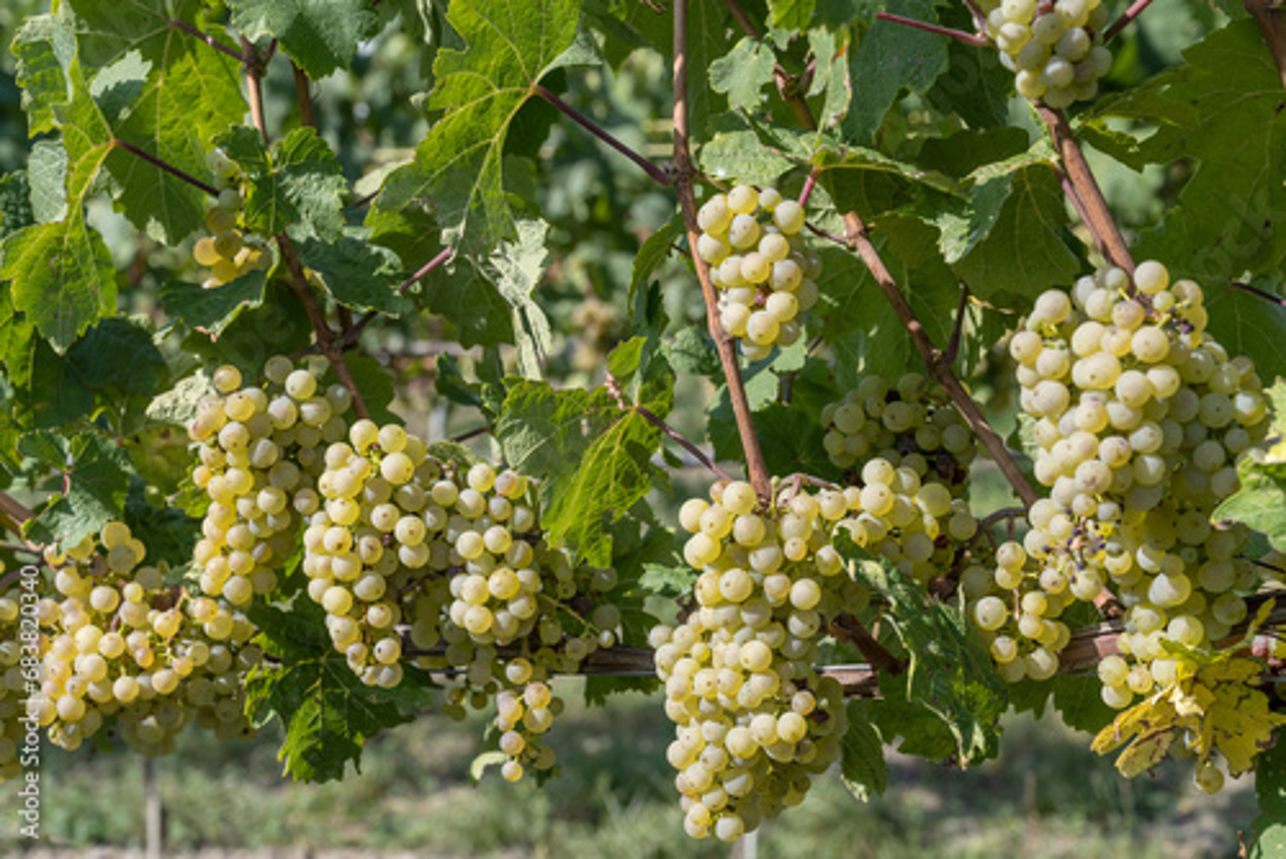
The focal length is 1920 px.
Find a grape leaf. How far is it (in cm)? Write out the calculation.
Location: (585, 456)
Edge pixels: (577, 554), (595, 389)
Apparent size = sqrt((595 - 577)**2 + (554 - 389)**2) = 166 px
Real size ~ 7.5 cm
Depth = focal length * real size / apparent size = 1920 * 7.5 / 166 = 86.7 cm
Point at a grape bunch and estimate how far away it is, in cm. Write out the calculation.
Location: (1132, 469)
Edge pixels: (1122, 273), (1143, 690)
Apparent size = sqrt((1143 - 1122)**2 + (690 - 273)**2) = 418 px
Real size ~ 16.4 cm
Depth = focal length * real size / apparent size = 1920 * 16.4 / 418 = 75.3 cm
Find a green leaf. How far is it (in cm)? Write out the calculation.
Location: (940, 657)
Edge pixels: (844, 536), (996, 749)
Apparent size = sqrt((996 - 844)**2 + (749 - 536)**2) = 262 px
Real size ~ 10.9 cm
Depth = focal length * real size / apparent size = 1920 * 10.9 / 262 = 79.9 cm
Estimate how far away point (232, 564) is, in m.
0.92
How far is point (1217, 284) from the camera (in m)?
0.90
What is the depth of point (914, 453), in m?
0.90
